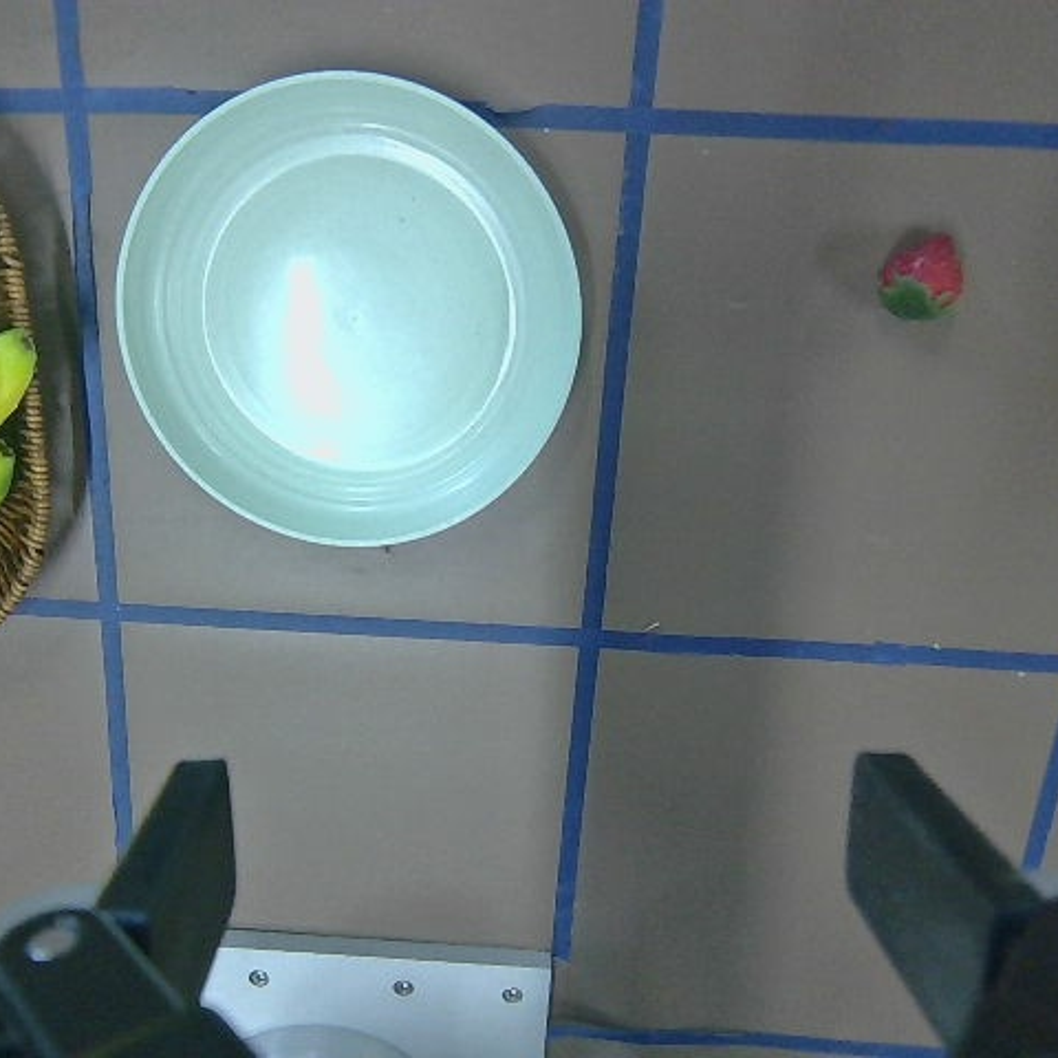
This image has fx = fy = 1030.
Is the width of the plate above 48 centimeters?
No.
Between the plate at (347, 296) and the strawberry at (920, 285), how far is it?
23.7 centimeters.
